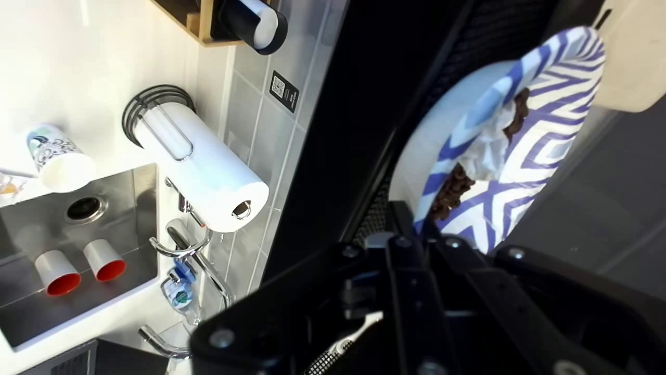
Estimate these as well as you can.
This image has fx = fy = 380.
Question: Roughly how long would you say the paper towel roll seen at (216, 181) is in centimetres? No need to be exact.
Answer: 31

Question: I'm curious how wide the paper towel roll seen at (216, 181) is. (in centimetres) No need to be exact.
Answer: 12

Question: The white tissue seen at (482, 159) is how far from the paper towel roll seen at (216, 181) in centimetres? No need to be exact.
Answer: 61

